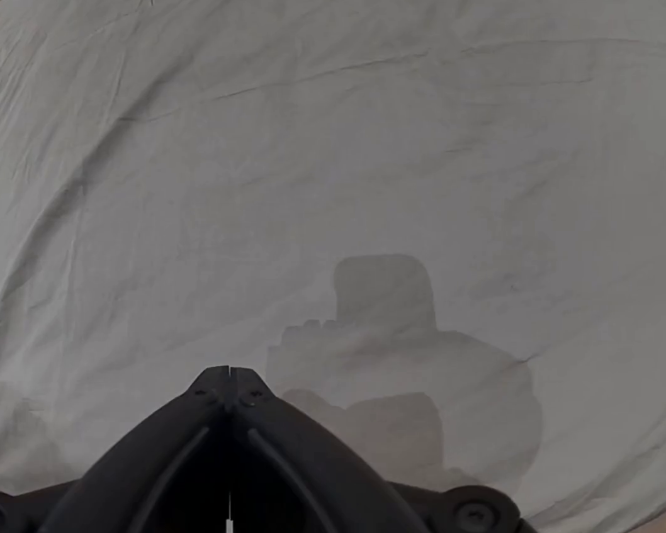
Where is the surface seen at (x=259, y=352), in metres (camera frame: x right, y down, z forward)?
(-0.039, 0.049, 0.196)

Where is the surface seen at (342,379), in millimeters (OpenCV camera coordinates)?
(7, 61, 191)

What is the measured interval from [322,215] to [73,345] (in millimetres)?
192

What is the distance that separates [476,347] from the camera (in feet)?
0.63

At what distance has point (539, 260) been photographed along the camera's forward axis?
0.661 feet

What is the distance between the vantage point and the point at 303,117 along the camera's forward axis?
0.789 ft

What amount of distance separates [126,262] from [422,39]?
0.29 meters

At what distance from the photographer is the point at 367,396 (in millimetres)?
188

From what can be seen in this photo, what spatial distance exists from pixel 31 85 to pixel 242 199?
1.236ft

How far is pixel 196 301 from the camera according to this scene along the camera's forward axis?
20.6cm

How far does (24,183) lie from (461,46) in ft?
1.38

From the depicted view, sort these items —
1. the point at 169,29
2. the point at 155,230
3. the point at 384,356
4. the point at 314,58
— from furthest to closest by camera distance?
the point at 169,29 > the point at 314,58 > the point at 155,230 > the point at 384,356

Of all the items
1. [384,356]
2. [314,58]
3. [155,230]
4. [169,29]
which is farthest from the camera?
[169,29]

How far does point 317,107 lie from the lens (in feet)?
0.80

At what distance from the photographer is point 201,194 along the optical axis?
22.8cm

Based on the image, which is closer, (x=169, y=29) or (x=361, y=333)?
(x=361, y=333)

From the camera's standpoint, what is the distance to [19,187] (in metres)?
0.24

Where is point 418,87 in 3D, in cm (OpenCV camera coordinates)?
(7.0, -12.7, 24.2)

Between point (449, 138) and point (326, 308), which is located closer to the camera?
point (326, 308)

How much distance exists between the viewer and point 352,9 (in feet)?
0.91

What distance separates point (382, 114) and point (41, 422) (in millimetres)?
329

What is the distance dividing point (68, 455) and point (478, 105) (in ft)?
1.23

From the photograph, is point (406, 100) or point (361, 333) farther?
point (406, 100)
